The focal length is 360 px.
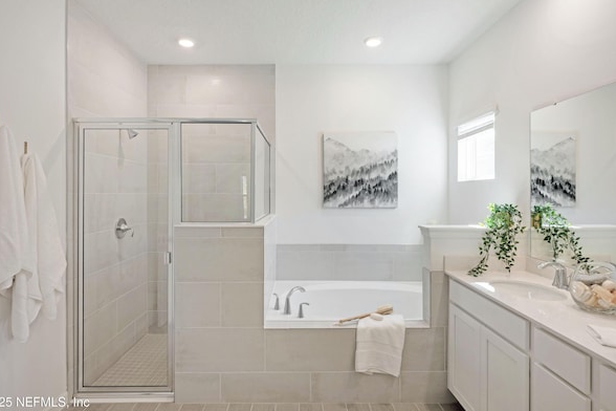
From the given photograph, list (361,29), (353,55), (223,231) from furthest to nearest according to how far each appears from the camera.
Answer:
(353,55), (361,29), (223,231)

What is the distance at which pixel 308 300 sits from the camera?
10.5 ft

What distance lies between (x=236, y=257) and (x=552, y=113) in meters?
2.07

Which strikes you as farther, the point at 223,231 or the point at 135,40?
the point at 135,40

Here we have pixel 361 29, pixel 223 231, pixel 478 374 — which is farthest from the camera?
pixel 361 29

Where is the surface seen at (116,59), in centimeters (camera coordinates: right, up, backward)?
(-156, 119, -290)

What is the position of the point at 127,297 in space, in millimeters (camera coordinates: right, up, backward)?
(-1237, -626, -2466)

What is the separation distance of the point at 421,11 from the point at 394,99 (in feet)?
3.47

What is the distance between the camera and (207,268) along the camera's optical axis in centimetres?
231

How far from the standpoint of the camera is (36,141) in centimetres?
203

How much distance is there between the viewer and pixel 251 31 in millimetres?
2762

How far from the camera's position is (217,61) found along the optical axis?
3.37 metres

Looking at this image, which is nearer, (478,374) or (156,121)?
(478,374)

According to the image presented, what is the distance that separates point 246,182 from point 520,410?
1878 mm

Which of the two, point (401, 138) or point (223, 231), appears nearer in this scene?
point (223, 231)

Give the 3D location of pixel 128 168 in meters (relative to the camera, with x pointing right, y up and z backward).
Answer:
(-1.20, 0.25, -2.38)

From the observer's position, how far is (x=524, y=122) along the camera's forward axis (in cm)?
234

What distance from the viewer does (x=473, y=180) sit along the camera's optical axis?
301cm

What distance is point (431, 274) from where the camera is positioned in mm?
2337

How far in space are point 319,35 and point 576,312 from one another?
8.02 feet

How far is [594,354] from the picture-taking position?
1172 millimetres

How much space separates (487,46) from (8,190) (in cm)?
320

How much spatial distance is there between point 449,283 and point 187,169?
1850mm
